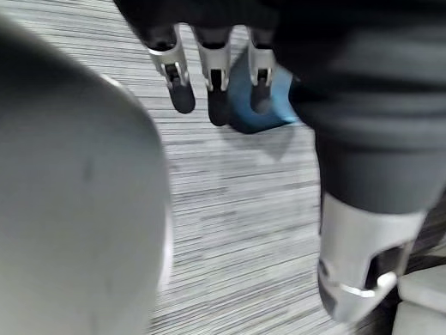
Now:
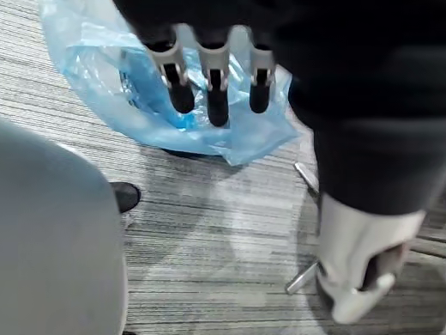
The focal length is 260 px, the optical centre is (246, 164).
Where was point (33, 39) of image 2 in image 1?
[114, 54]
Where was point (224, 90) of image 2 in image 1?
on the gripper
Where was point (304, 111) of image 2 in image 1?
on the gripper
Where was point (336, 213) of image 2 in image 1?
on the gripper
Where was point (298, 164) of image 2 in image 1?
hidden
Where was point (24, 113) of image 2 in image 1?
hidden
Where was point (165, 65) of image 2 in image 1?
on the gripper
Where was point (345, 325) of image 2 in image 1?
hidden
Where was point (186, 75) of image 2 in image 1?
on the gripper
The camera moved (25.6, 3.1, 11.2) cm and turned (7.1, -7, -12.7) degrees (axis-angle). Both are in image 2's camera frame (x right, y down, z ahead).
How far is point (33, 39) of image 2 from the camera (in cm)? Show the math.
Same point in image 1: (114, 54)
Lens distortion: small
Corrected for the turn = (114, 54) rotated by (-7.1, 7, 12.7) degrees = (178, 74)
Parallax in x = 178 - 33 = 145 px
Pixels from centre = 178 - 246 = -68 px
Depth = (focal length * move right - pixels from centre * move ahead) / parallax = (260 * 25.6 - (-68) * 11.2) / 145 = (6656 - (-761.6)) / 145 = 7417.6 / 145 = 51.2 cm
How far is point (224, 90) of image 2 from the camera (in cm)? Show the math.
Same point in image 1: it moves with the camera, so can't triangulate
Depth by eye ≈ 16.2 cm
